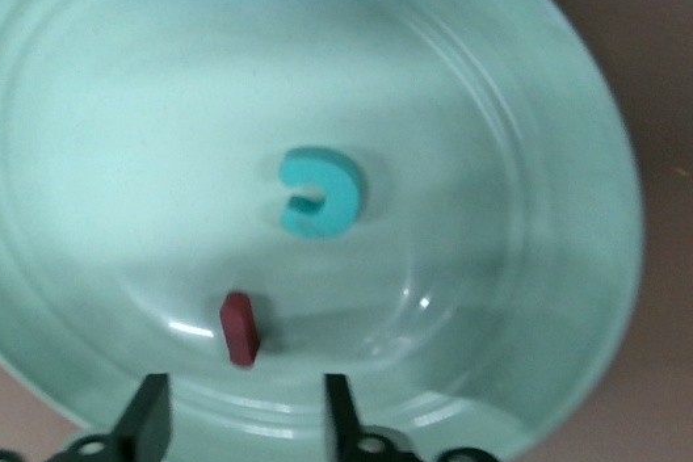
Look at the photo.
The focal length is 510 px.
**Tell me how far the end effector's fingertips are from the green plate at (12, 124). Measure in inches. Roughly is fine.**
Around 4 in

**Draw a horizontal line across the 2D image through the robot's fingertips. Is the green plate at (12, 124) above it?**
Yes

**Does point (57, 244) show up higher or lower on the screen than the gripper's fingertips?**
Higher

